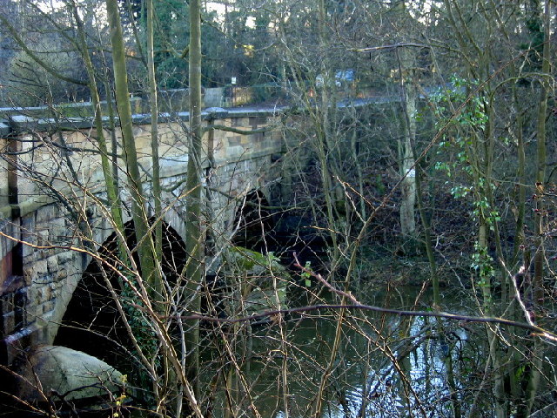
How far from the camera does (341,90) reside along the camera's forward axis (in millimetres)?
16750

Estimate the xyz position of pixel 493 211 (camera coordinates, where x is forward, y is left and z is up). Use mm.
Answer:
(7121, -2188, -22)

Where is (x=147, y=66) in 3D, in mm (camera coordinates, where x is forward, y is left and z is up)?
(8820, 1648, 1790)

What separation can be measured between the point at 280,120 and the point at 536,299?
755 centimetres

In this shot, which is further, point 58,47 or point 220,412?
point 58,47

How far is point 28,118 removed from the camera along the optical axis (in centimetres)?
850

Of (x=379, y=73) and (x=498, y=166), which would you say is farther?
(x=379, y=73)

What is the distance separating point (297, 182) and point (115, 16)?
8523 mm

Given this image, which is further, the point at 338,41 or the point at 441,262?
the point at 441,262

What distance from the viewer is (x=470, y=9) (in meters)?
9.31

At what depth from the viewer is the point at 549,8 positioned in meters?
7.04

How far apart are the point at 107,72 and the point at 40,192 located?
2102mm

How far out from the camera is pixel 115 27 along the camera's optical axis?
805 cm

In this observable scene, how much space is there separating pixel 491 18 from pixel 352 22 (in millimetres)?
7212

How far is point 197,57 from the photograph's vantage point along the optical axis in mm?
8164

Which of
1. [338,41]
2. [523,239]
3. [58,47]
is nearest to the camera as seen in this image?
[523,239]

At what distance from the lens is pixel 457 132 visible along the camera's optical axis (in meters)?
8.28

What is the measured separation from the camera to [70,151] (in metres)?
7.96

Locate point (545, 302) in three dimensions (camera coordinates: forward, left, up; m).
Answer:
(7.23, -2.75, -0.97)

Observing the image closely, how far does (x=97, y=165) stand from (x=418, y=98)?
9248mm

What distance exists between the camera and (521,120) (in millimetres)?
7934

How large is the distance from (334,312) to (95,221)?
4.97m

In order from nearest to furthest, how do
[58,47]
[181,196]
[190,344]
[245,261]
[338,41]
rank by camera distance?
[181,196], [190,344], [338,41], [245,261], [58,47]
